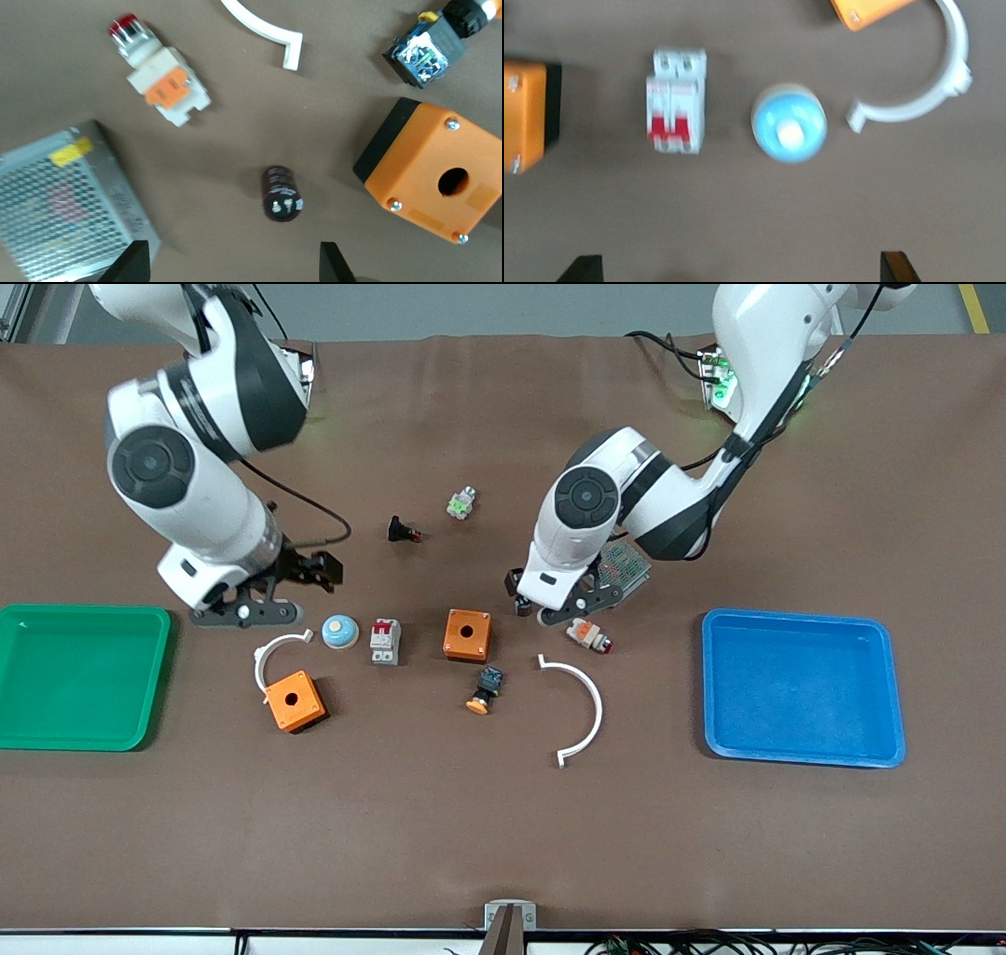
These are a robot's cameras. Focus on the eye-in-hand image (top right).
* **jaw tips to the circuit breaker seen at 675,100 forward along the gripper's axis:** 19.1 cm
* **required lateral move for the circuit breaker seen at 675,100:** left
